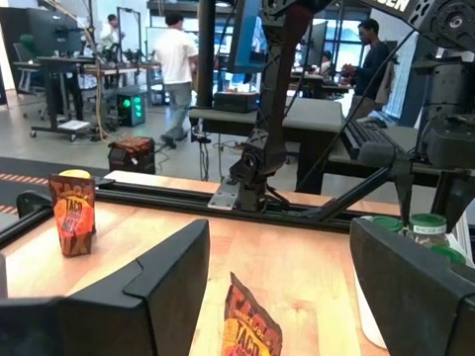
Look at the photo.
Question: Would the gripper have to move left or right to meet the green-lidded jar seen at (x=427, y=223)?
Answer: right

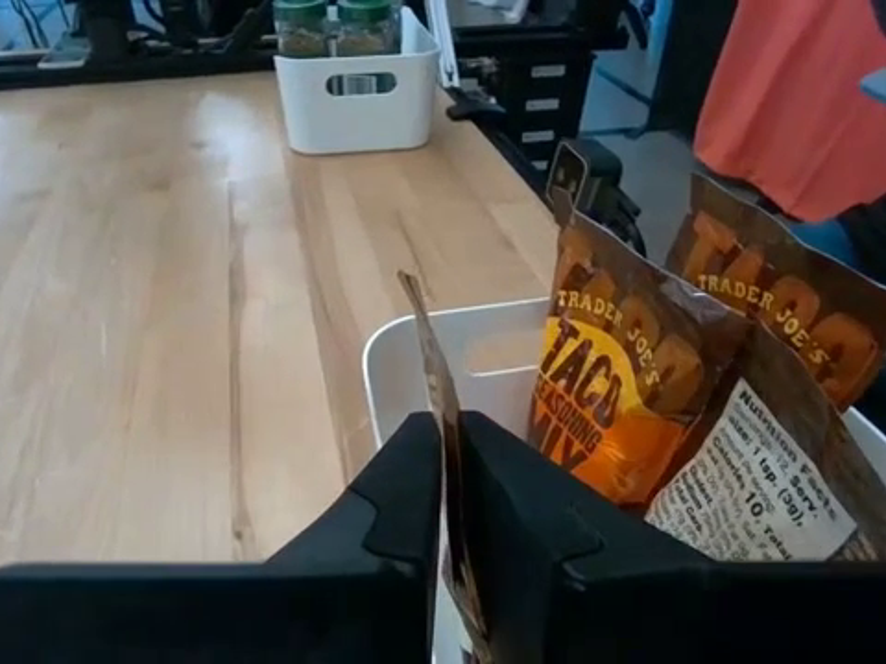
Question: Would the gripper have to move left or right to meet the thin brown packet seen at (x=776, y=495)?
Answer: right

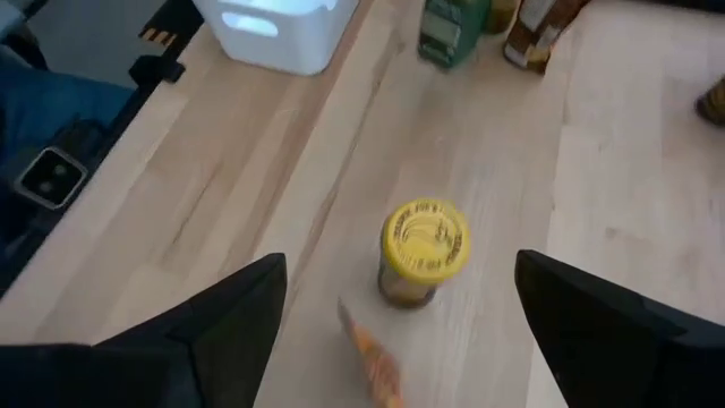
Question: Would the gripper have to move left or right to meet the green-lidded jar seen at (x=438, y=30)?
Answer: right

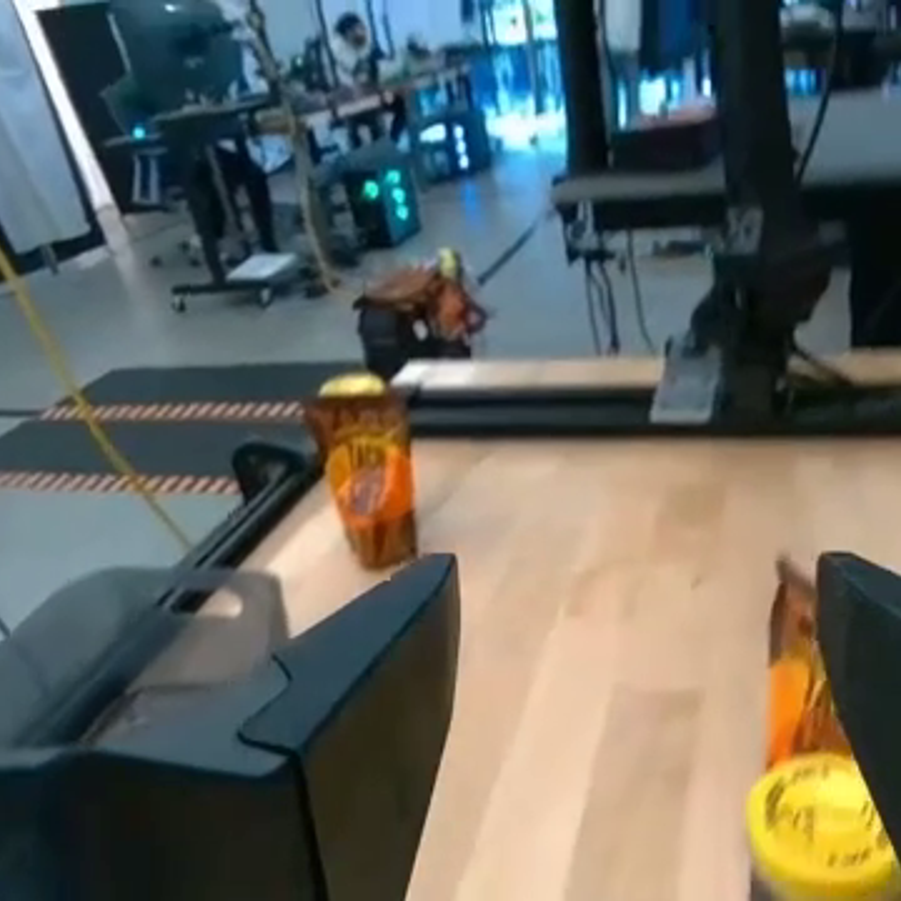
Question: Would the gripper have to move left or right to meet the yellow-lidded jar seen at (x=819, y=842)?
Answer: right

